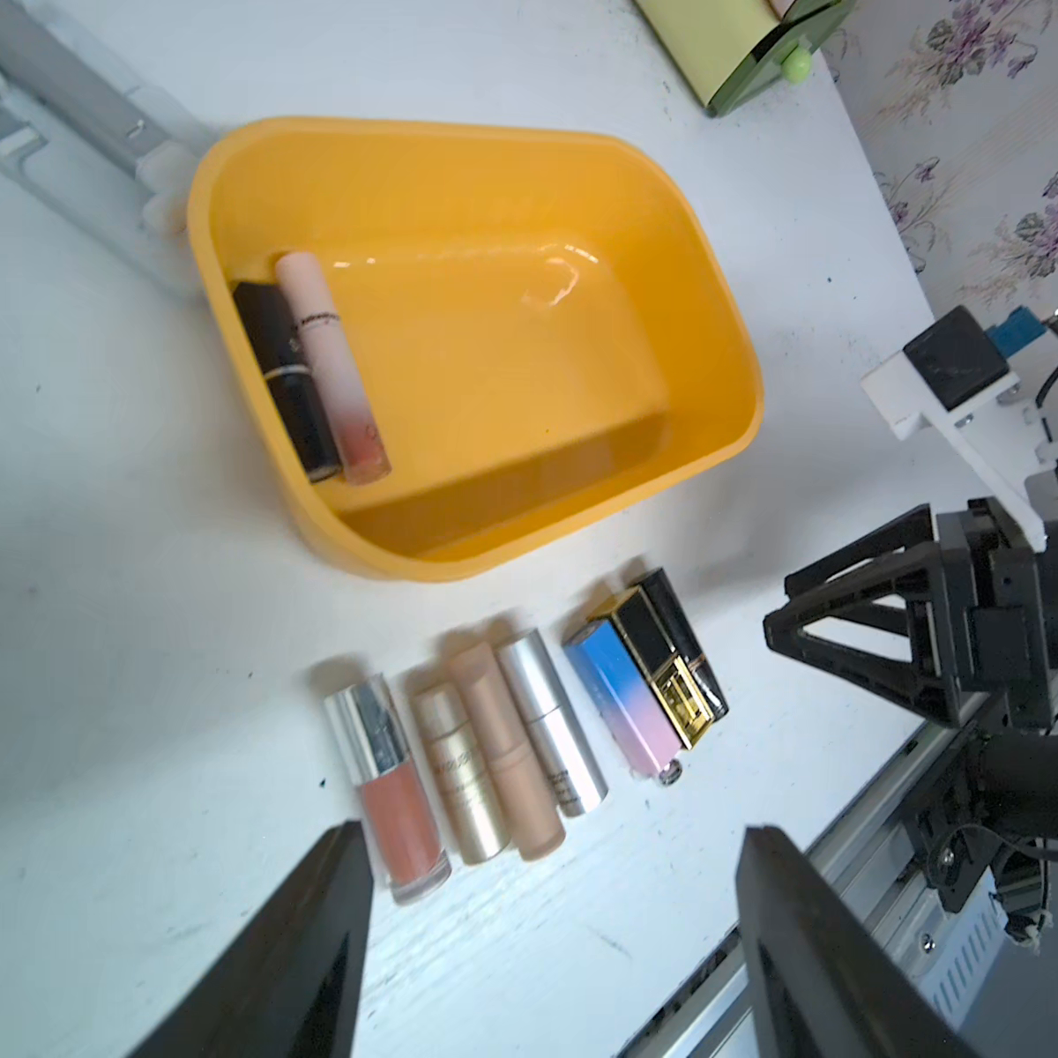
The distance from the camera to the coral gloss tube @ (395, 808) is 8.4 inches.
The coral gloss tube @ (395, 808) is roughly 0.9 inches across.
